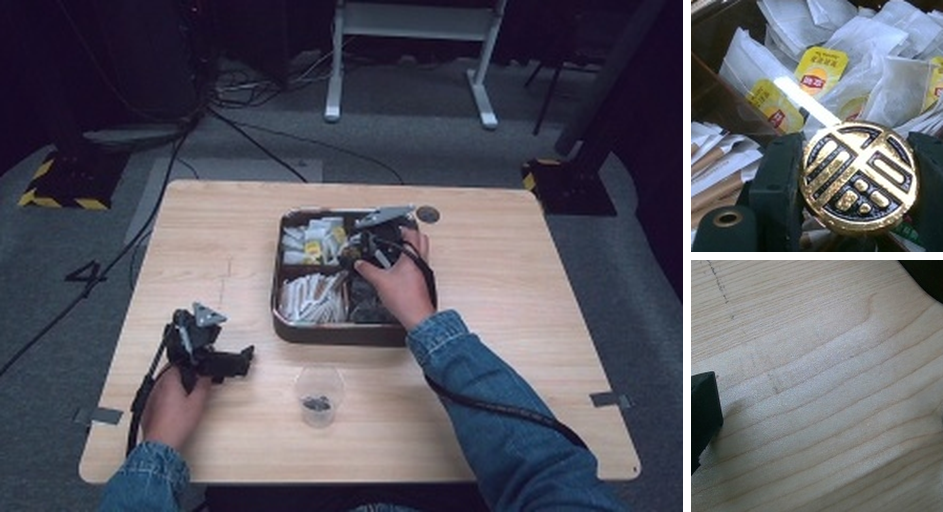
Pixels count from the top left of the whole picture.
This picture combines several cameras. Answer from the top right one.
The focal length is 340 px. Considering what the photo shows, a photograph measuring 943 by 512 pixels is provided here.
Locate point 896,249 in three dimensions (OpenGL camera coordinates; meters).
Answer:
(0.028, -0.043, -0.117)

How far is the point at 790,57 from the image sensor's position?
0.185 metres

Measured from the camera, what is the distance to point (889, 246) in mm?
119

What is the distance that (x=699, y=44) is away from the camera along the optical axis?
0.178 metres

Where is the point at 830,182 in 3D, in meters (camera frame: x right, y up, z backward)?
(0.004, -0.015, -0.091)

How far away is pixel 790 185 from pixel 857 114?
0.088 m

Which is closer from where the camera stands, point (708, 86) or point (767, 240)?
point (767, 240)

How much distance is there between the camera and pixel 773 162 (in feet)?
0.278

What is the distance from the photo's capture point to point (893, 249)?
0.118 m

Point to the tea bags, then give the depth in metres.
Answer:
[862, 41], 0.174 metres

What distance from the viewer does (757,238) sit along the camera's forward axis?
63mm

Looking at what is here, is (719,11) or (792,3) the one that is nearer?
(719,11)

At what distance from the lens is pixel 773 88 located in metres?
0.168

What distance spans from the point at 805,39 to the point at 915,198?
124mm

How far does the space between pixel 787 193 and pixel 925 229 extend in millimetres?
37

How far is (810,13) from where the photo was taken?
0.200 m

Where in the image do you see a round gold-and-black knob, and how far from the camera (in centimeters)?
(859, 177), 9.1 centimeters

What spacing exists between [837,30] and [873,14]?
0.114 ft

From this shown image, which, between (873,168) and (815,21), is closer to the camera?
(873,168)
